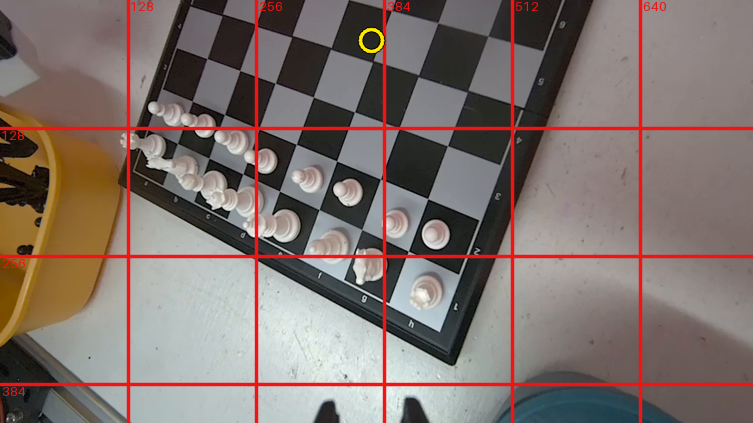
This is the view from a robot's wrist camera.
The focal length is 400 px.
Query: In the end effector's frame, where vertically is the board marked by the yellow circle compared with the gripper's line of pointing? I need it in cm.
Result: up by 5.3 cm
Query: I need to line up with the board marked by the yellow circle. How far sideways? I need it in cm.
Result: right by 0.8 cm
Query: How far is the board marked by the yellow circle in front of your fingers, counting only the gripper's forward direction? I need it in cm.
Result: 21.3 cm
